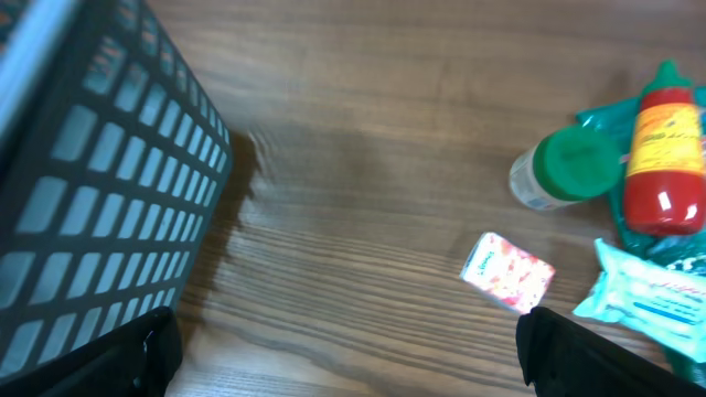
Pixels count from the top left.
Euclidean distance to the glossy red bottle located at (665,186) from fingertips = 0.368 m.
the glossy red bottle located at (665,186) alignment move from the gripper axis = Right by 0.285 m / down by 0.060 m.
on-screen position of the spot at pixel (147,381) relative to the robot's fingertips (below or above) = Below.
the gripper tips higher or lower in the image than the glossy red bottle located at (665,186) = Lower.
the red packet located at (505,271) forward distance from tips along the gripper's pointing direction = 0.213 m.
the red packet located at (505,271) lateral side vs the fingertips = Right.
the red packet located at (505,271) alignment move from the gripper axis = Right by 0.149 m / down by 0.146 m.
